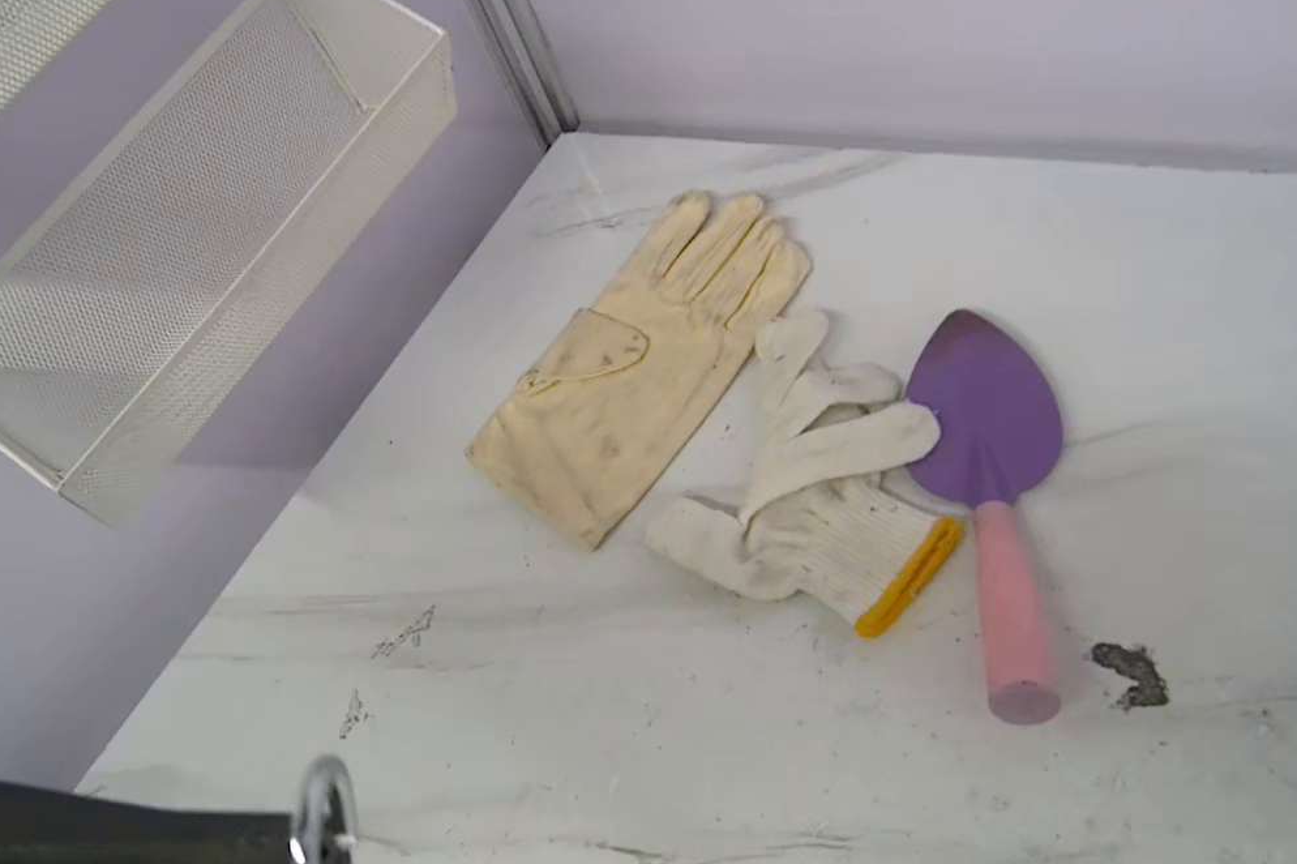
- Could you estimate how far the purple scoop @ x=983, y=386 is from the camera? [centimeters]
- 44 cm
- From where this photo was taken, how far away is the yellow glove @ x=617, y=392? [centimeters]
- 56 cm
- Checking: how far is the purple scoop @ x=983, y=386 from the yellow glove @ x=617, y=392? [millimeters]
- 214 mm
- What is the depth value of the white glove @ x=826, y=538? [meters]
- 0.44 m
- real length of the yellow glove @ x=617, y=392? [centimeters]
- 24 cm
